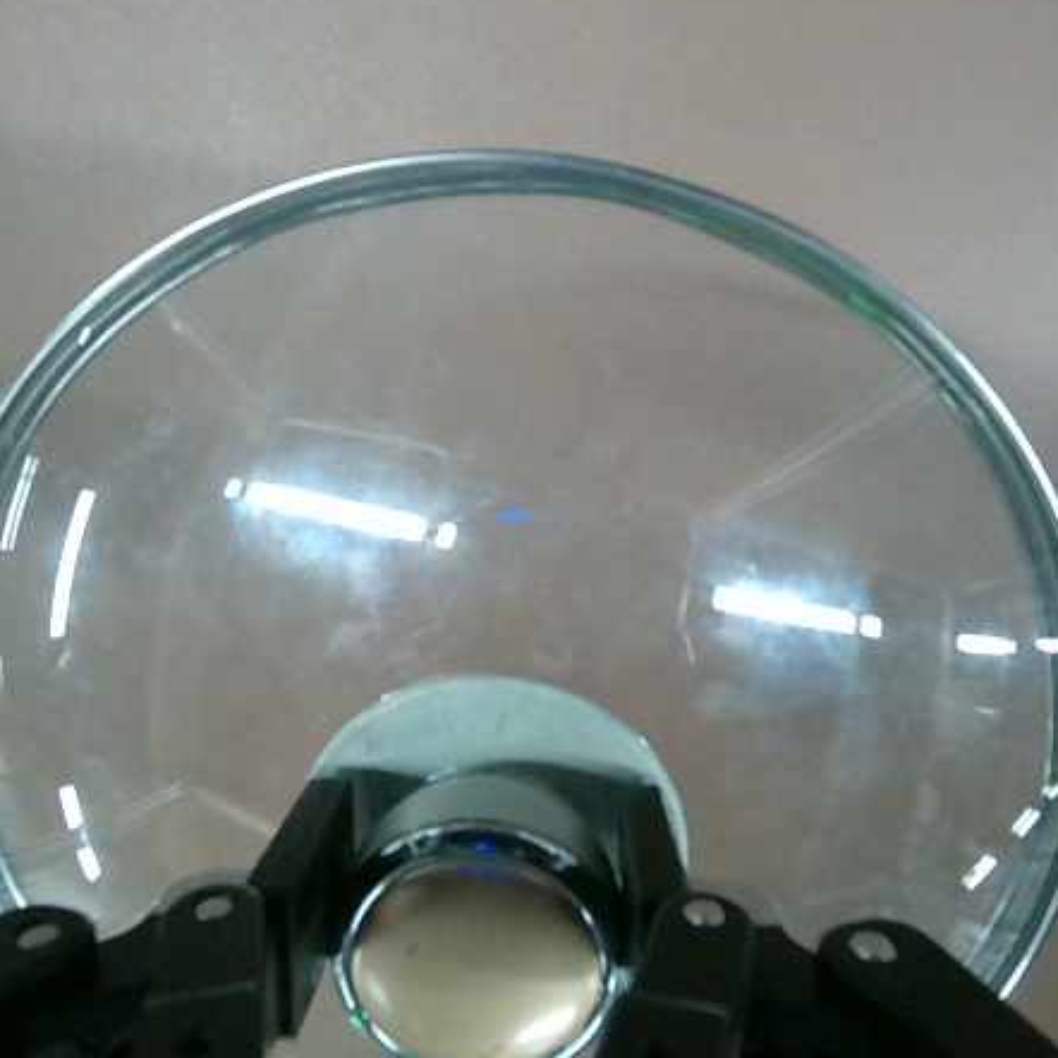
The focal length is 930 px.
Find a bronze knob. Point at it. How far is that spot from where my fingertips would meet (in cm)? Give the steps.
Where the fingertips would meet: at (483, 863), depth ~ 16.4 cm
Bronze knob: at (477, 970), depth ~ 13.6 cm
Forward = object depth - fingertip depth = 13.6 - 16.4 = -2.8 cm
Right of the fingertips ~ 0.1 cm
Down from the fingertips ~ 0.5 cm
Straight-line distance = sqrt(forward**2 + right**2 + down**2) = sqrt((-2.8)**2 + 0.1**2 + 0.5**2) = 2.8 cm
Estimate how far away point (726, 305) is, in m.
0.316
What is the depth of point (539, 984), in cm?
13.7
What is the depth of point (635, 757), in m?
0.164
